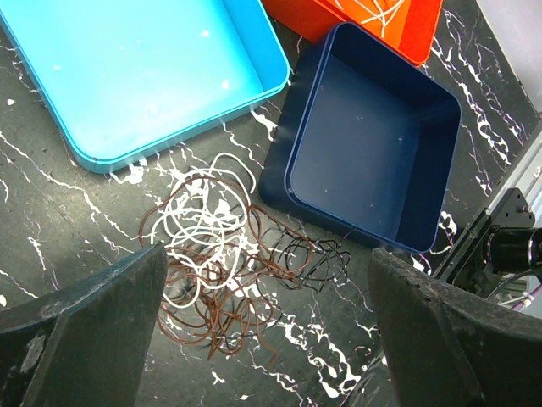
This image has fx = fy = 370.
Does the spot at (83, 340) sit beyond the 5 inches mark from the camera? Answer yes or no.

No.

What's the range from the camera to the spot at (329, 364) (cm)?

Around 38.2 centimeters.

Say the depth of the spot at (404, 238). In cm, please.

Around 41.3 centimeters.

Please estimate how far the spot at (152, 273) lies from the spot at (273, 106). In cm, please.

Around 27.3 centimeters.

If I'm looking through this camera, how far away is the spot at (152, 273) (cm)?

Around 13.1 centimeters.

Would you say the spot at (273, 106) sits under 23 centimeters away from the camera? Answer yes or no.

No.

